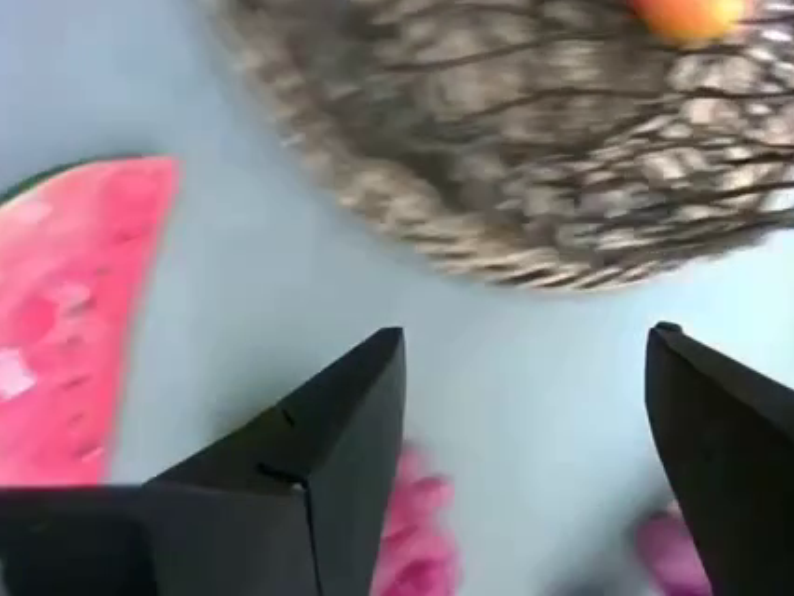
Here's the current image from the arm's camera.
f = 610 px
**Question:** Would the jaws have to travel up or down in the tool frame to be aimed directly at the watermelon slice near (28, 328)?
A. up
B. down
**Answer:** B.

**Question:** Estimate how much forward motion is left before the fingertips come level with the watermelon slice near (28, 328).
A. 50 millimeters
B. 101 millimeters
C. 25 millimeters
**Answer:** B.

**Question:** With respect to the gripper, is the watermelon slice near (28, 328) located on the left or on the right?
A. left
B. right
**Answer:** A.

